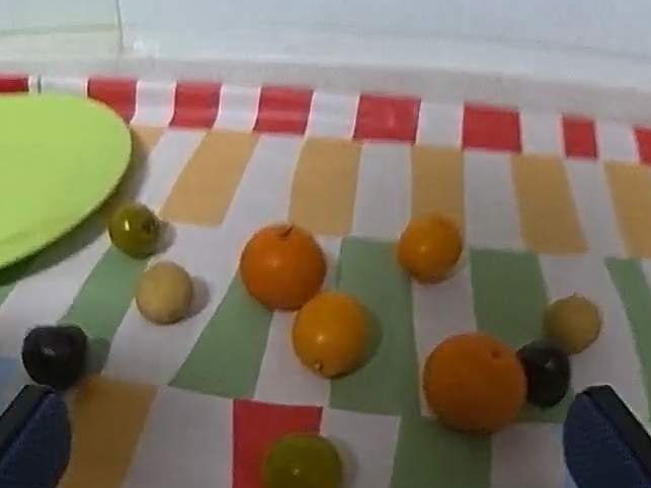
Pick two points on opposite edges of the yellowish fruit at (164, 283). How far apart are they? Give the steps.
Real size: about 2.9 cm
Opposite edges: (164, 261), (164, 324)
Size in pixels = 324 - 261 = 63 px
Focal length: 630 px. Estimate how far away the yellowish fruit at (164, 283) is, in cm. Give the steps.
Depth = focal length * real size / size in pixels = 630 * 2.9 / 63 = 29.0 cm
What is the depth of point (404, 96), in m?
0.439
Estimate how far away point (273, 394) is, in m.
0.252
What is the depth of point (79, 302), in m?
0.292
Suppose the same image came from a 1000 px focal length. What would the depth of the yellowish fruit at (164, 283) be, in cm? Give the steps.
Depth = focal length * real size / size in pixels = 1000 * 2.9 / 63 = 46.0 cm
